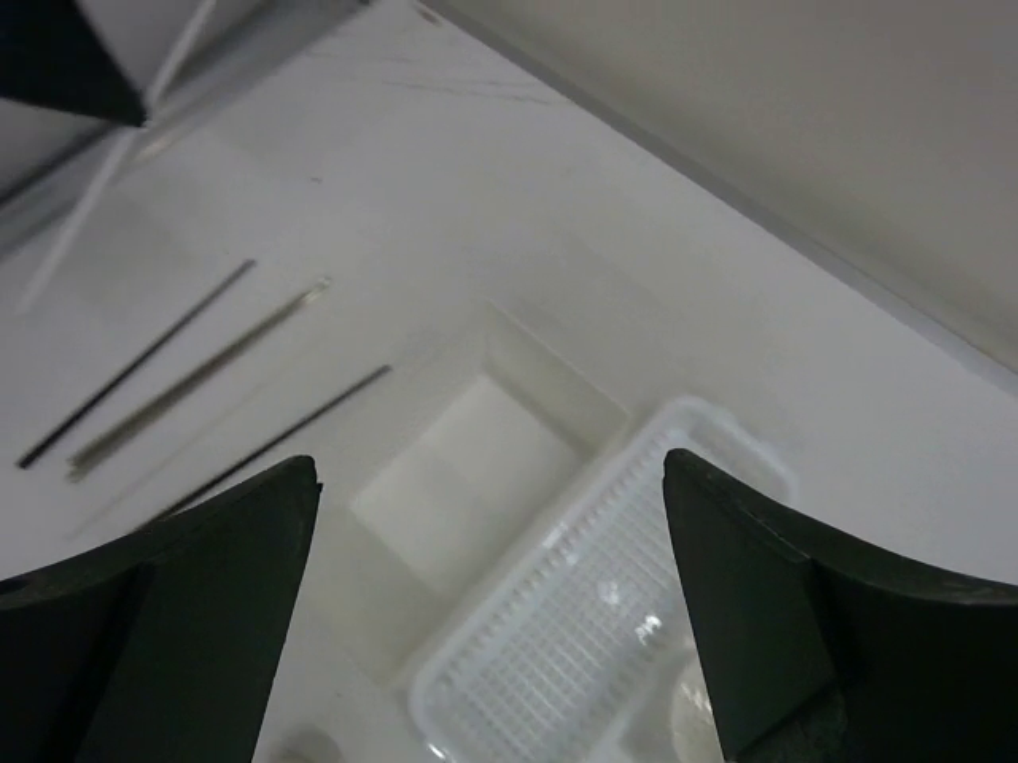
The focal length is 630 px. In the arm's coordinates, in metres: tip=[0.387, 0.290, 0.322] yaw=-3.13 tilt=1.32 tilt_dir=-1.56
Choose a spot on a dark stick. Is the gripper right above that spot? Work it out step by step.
Dark stick: at (231, 278)
Going straight down, the gripper lands at: (504, 602)
Gap right in the image: about -0.224 m
Gap up in the image: about 0.257 m
Image right, in the arm's axes = (cos(yaw), sin(yaw)) = (cos(-3.13), sin(-3.13)) = (-1.000, -0.012)
Image up, in the arm's axes = (-sin(yaw), cos(yaw)) = (0.012, -1.000)
Move = gap right * image right + gap up * image up = -0.224 * (-1.000, -0.012) + 0.257 * (0.012, -1.000) = (0.227, -0.254) m
New position = tip + move = (0.387, 0.290) + (0.227, -0.254) = (0.614, 0.036) m
Distance to move = sqrt(0.227^2 + (-0.254)^2) = 0.341 m
Lined up (within 0.02 m)? 0.341 >= 0.02, so no
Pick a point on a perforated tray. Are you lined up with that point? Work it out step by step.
Perforated tray: at (532, 682)
Going straight down, the gripper lands at: (504, 602)
Gap right in the image: about 0.016 m
Gap up in the image: about -0.045 m
Image right, in the arm's axes = (cos(yaw), sin(yaw)) = (cos(-3.13), sin(-3.13)) = (-1.000, -0.012)
Image up, in the arm's axes = (-sin(yaw), cos(yaw)) = (0.012, -1.000)
Move = gap right * image right + gap up * image up = 0.016 * (-1.000, -0.012) + (-0.045) * (0.012, -1.000) = (-0.017, 0.045) m
New position = tip + move = (0.387, 0.290) + (-0.017, 0.045) = (0.370, 0.335) m
Distance to move = sqrt((-0.017)^2 + 0.045^2) = 0.048 m
Lined up (within 0.02 m)? 0.048 >= 0.02, so no
